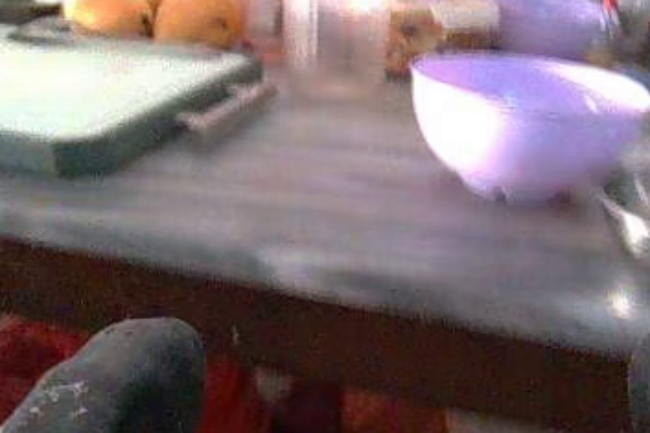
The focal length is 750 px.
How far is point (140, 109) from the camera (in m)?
0.440
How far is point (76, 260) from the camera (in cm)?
35.5
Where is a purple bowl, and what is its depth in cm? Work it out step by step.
Location: (529, 129)
Endpoints: (419, 119), (634, 138)
Size in the image = sqrt((634 - 419)^2 + (138 - 119)^2) = 216 px
True size: about 11.4 cm
Depth = focal length * true size / size in the image = 750 * 11.4 / 216 = 39.6 cm
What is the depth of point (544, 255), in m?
0.362
